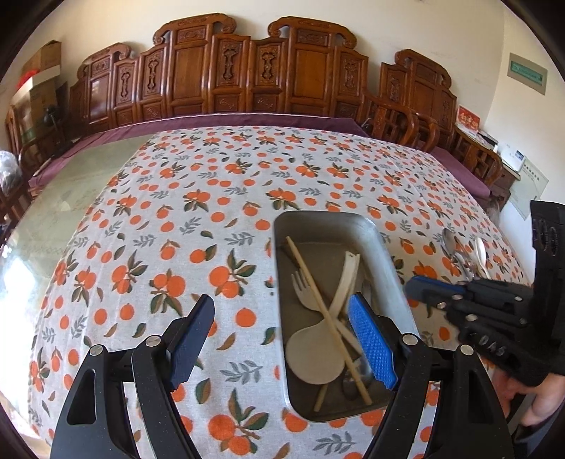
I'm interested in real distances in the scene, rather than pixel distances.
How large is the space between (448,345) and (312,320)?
18.7cm

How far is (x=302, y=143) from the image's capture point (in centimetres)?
51.6

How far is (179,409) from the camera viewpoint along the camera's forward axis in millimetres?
135

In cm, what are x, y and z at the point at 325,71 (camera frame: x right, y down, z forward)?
(24.6, -97.2, 95.2)

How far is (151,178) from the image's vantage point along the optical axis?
1.195 feet

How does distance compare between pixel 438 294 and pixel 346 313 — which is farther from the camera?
pixel 346 313

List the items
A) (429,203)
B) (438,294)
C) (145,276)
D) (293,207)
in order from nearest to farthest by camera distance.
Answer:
(438,294), (145,276), (293,207), (429,203)

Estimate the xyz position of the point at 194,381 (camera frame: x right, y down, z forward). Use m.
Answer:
(-0.080, 0.130, 0.157)

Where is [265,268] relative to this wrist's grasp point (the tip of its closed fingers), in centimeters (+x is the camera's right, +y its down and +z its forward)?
(-1.9, -0.2, 12.2)

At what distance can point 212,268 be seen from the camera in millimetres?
245

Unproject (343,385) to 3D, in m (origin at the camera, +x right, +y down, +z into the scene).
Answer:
(0.058, 0.136, 0.164)

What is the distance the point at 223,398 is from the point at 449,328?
281mm

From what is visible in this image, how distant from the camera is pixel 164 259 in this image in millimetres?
244

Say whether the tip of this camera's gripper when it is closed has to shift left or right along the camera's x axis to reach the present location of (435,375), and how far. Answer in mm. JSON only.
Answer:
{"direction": "right", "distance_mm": 60}

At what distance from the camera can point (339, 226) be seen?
0.264 m

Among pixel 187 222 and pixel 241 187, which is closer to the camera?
pixel 187 222

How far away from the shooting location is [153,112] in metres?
0.987

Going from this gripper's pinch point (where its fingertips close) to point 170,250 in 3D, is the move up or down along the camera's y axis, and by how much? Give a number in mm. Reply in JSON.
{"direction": "up", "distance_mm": 22}

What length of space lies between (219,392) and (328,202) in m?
0.309

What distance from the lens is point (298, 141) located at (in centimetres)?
51.8

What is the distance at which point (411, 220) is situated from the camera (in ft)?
1.136

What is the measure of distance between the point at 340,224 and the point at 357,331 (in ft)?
0.574

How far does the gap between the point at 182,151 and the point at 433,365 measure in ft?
1.816

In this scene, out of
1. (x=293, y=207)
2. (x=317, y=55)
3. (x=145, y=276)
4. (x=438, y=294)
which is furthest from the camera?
(x=317, y=55)

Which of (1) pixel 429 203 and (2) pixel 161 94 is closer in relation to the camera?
(1) pixel 429 203

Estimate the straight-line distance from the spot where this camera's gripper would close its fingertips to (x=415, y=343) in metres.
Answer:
0.083

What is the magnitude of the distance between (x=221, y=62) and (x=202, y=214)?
1144mm
